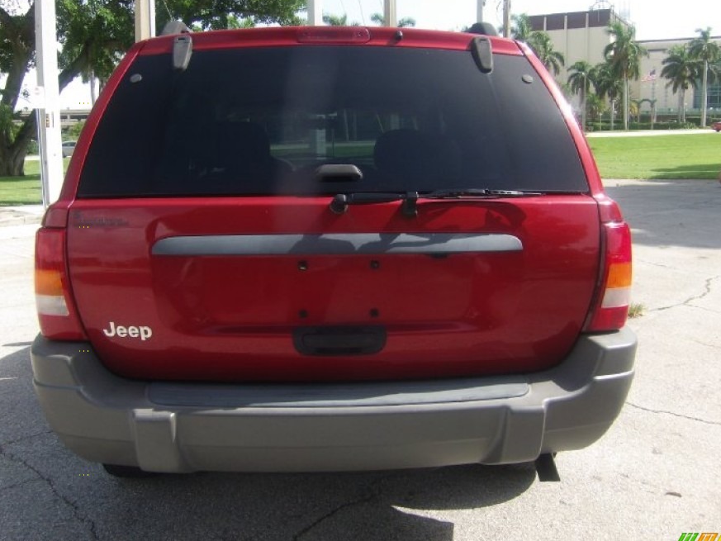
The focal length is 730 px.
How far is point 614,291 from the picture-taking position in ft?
8.46

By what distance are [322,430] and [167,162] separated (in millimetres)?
1073

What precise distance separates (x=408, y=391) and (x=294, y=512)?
101 cm

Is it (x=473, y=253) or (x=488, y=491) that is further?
(x=488, y=491)

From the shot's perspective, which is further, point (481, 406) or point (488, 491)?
point (488, 491)

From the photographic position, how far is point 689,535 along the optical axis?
2979 millimetres

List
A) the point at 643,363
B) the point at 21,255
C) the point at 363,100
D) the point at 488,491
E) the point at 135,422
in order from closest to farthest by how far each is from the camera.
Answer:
1. the point at 135,422
2. the point at 363,100
3. the point at 488,491
4. the point at 643,363
5. the point at 21,255

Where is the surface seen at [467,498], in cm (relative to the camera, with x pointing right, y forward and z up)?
(47, 323, -100)

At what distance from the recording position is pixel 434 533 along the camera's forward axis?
2949mm

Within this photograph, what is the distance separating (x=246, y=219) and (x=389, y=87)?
0.81m

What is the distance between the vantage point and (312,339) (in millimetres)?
2437

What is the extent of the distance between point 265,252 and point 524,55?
1313mm

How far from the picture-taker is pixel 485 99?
2710 millimetres

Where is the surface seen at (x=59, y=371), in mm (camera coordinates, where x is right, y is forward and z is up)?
(-1006, 2402, -336)

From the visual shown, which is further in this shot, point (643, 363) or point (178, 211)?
point (643, 363)

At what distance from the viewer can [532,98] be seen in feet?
8.89

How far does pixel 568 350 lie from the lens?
2.59 meters

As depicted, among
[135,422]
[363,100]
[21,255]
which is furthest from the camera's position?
[21,255]

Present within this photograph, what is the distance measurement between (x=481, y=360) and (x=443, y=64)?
1111 millimetres

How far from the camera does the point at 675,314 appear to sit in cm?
649

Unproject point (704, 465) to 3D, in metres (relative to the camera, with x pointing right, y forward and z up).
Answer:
(1.66, 3.61, -0.94)

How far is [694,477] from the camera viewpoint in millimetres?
3475

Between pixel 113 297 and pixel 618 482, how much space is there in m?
2.41
